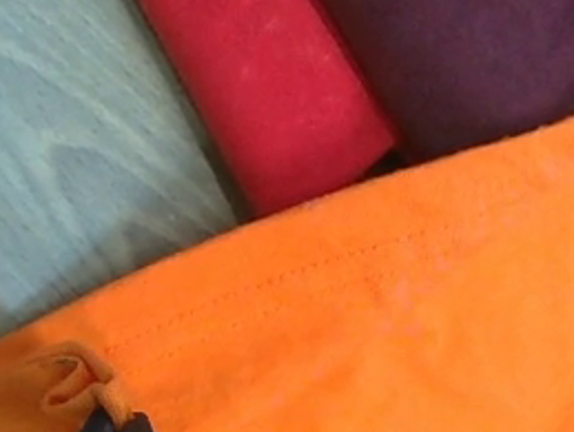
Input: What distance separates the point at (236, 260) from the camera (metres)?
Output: 0.177 metres
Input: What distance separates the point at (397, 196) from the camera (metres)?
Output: 0.180 metres
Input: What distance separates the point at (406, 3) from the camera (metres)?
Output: 0.173 metres
